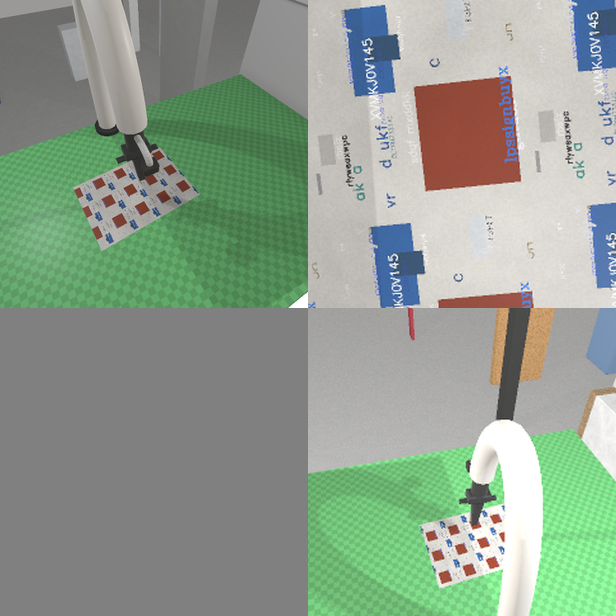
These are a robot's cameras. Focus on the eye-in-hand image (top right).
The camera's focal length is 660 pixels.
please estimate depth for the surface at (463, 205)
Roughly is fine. Around 21 cm.
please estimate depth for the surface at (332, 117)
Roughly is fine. Around 20 cm.
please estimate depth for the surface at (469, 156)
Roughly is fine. Around 20 cm.
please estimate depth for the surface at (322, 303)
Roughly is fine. Around 21 cm.
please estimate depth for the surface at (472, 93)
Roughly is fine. Around 20 cm.
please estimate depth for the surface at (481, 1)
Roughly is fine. Around 20 cm.
